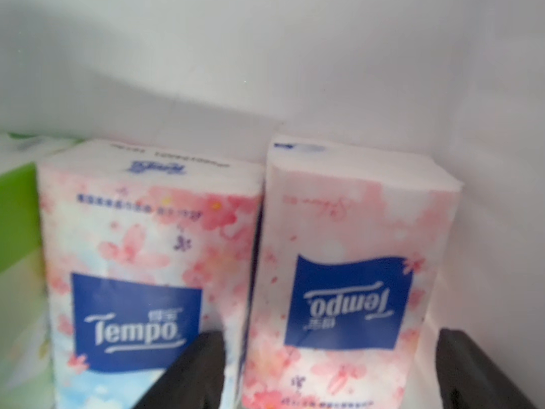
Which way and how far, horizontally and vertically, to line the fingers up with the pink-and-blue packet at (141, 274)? 1.8 inches to the left, 1.1 inches up
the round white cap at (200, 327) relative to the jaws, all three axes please Not found
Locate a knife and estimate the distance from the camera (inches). Can't see any knife
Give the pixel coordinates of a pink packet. (346, 289)
